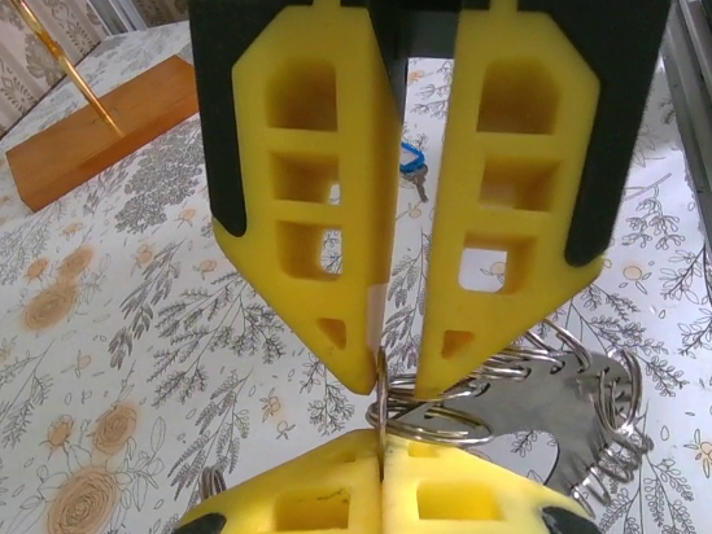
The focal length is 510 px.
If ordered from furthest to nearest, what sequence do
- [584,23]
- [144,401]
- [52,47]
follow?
[52,47] → [144,401] → [584,23]

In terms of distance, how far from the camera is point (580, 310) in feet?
0.833

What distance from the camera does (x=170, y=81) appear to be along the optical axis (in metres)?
0.546

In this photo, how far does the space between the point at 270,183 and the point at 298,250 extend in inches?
0.54

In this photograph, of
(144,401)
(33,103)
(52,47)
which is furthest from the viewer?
(33,103)

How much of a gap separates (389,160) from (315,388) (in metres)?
0.198

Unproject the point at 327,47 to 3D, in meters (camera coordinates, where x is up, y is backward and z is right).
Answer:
(0.030, -0.069, -0.004)

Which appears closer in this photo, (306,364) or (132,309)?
(306,364)

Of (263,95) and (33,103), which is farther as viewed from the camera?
(33,103)

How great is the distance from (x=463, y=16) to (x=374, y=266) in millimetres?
40

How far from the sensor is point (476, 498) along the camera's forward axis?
71 millimetres

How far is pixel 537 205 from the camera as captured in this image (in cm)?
7.4

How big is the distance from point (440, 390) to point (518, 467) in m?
0.158

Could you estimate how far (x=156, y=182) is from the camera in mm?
453

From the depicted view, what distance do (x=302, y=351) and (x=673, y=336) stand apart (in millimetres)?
190

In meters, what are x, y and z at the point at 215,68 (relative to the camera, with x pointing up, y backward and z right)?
(0.029, -0.073, -0.020)

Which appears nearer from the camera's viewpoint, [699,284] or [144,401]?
[699,284]

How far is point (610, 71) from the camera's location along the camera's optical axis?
0.064 meters

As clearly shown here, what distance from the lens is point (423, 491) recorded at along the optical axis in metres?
0.071

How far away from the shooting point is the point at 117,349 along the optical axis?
0.333 metres

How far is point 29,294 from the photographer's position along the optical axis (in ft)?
1.311

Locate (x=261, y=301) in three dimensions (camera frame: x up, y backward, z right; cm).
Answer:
(-2.2, -32.3, -6.0)

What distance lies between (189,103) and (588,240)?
0.510m
